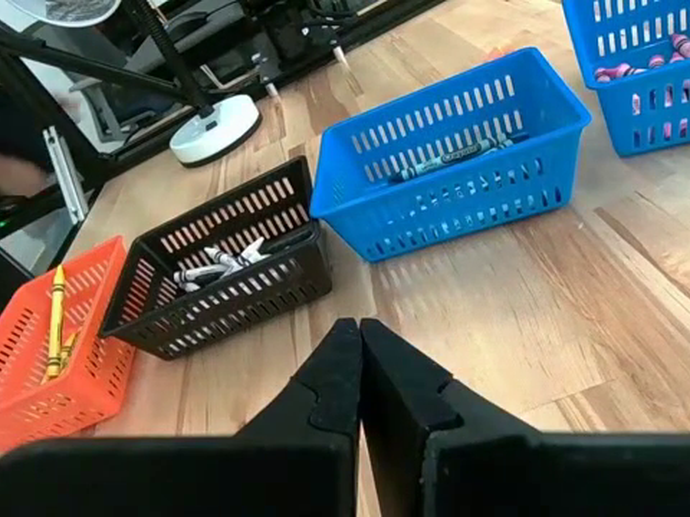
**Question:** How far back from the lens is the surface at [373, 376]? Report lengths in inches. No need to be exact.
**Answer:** I'd estimate 3 in.

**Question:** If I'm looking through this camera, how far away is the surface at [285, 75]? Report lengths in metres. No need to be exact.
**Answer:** About 0.66 m.

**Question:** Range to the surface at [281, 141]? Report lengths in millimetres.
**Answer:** I'd estimate 530 mm.

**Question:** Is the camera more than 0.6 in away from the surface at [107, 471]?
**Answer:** Yes.

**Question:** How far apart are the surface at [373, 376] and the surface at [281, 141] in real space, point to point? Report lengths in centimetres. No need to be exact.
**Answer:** My estimate is 48 cm.

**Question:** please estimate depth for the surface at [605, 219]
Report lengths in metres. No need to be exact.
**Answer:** About 0.26 m.

